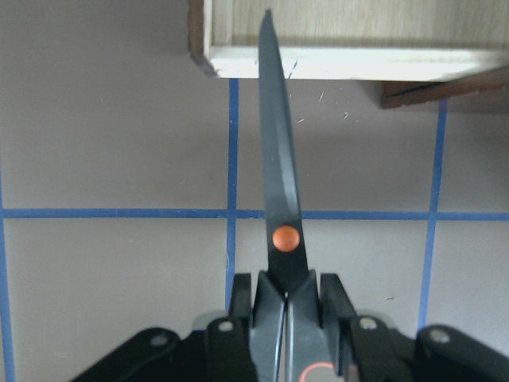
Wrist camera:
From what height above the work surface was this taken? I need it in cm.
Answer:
The camera is 40 centimetres above the work surface.
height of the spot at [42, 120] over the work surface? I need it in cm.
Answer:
Relative to the work surface, the height of the spot at [42, 120] is 0 centimetres.
